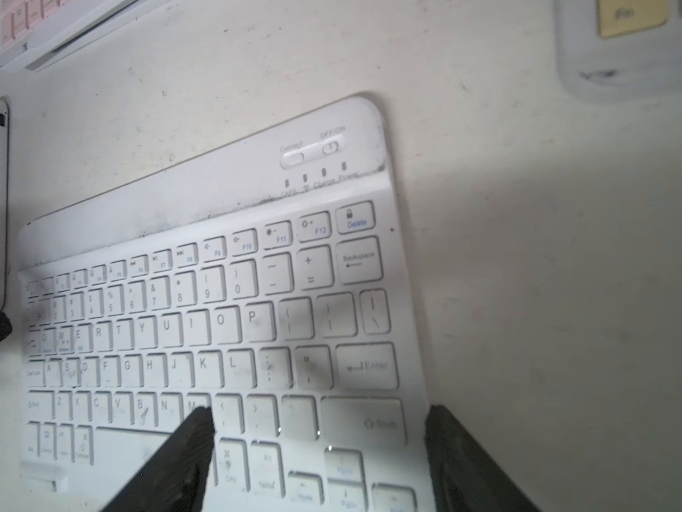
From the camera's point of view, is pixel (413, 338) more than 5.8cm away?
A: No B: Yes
B
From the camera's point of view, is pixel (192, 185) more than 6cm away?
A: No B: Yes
B
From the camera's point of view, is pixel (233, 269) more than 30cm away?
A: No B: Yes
A
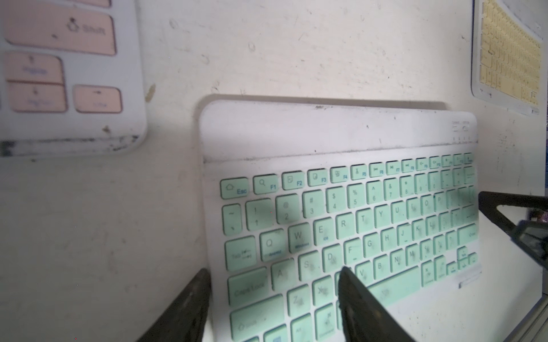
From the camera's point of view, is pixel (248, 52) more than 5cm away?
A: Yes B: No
A
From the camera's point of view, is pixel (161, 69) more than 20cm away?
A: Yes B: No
B
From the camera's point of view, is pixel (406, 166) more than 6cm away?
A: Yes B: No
A
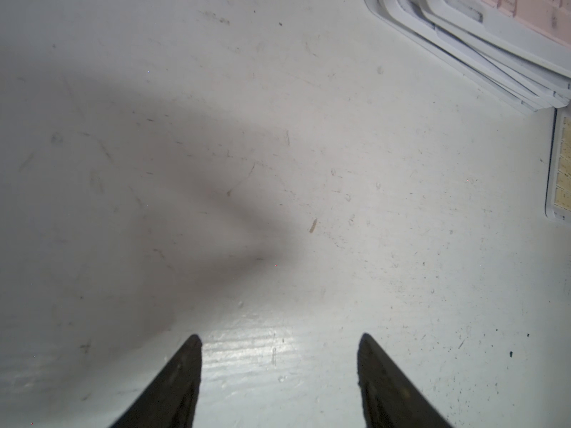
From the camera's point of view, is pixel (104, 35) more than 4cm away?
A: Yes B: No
A
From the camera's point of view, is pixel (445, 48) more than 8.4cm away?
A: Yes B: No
A
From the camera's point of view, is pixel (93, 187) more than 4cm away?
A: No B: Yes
B
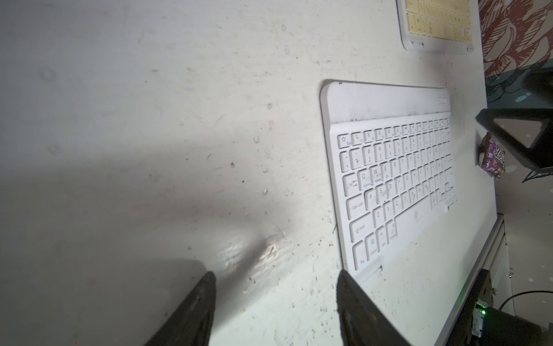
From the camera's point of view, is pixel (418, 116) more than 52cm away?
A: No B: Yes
A
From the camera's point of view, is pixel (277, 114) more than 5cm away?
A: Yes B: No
A
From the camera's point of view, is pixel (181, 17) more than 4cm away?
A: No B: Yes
B
